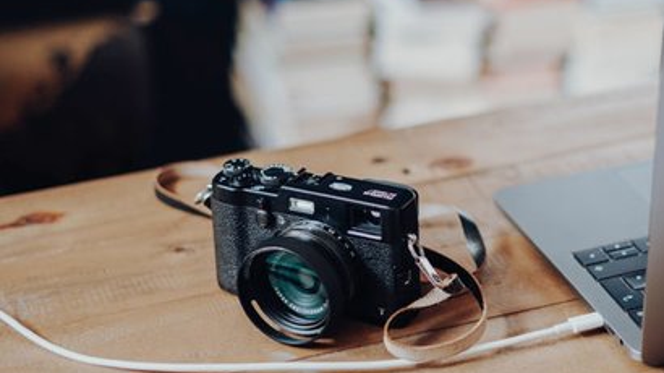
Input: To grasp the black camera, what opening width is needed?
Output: 11.8 centimetres.
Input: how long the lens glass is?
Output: 4.7 centimetres.
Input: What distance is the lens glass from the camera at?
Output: 112.5 centimetres.
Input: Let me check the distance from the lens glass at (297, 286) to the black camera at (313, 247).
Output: 4.0 centimetres.
